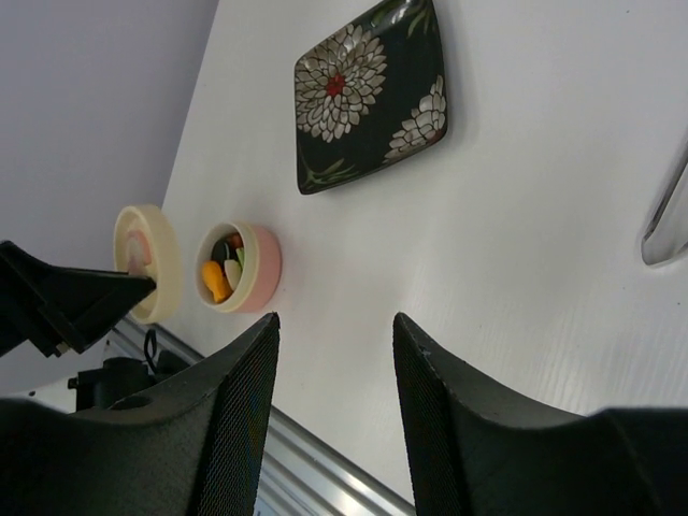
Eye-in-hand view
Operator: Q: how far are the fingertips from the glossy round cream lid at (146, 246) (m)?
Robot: 0.304 m
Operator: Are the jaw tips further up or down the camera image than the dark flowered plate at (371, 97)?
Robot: down
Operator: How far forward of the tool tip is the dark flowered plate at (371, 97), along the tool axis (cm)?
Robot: 35.7 cm
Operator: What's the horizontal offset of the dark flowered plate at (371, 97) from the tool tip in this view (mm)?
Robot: 35 mm to the right
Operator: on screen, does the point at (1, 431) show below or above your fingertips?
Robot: below
